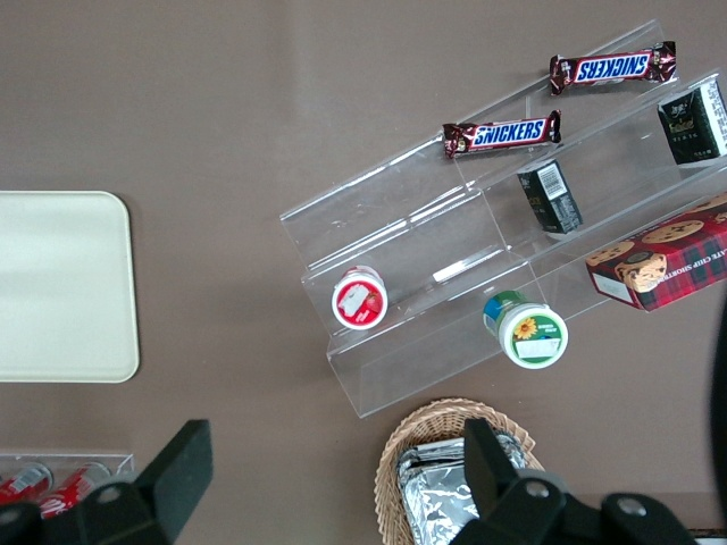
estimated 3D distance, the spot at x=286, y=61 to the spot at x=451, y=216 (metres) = 0.27
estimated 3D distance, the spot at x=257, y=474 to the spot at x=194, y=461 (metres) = 0.56
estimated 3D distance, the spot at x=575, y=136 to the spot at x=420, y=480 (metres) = 0.45
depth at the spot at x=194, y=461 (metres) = 0.13
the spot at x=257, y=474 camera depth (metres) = 0.63
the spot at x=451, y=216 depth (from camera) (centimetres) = 57
